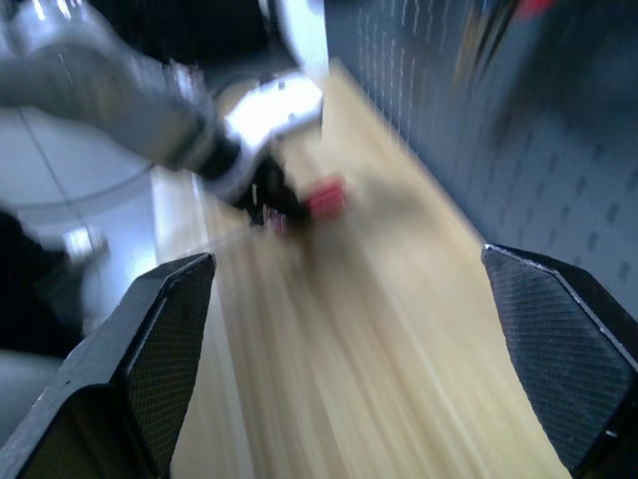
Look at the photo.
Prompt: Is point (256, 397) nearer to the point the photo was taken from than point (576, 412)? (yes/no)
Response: No.

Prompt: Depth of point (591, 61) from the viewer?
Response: 0.197 metres.

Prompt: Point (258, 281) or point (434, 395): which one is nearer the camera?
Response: Point (434, 395).

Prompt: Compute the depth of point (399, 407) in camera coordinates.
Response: 0.267 metres.

